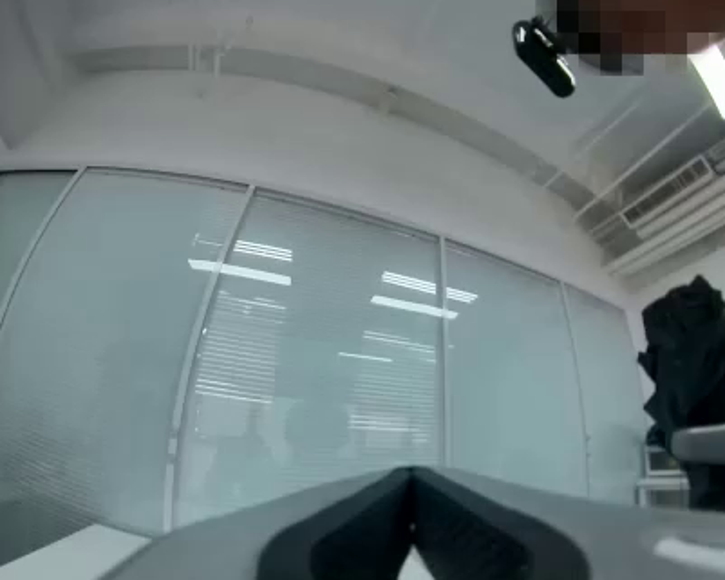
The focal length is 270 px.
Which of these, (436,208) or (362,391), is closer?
(362,391)

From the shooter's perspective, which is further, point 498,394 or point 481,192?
point 481,192

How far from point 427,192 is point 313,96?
1433mm

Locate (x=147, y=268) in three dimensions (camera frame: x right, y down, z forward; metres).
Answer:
(-1.149, -0.150, 1.301)

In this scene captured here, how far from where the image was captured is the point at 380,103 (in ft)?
8.028

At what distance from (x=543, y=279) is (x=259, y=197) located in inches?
90.05

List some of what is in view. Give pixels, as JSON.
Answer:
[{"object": "umbrella", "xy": [696, 362]}, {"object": "table", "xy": [56, 571]}]

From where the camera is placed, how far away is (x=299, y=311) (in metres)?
1.421

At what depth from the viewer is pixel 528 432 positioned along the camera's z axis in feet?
4.585

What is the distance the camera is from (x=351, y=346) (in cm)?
140.4

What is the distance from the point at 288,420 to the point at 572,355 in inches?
84.81

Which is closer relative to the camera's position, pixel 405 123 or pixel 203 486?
pixel 203 486

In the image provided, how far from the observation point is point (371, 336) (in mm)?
1455

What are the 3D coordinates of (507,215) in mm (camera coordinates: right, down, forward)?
(1303, -718, 2303)

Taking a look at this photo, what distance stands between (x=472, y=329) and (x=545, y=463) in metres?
1.047

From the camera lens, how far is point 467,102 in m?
2.123

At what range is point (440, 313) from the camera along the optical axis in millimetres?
1643

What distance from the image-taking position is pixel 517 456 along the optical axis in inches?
51.54
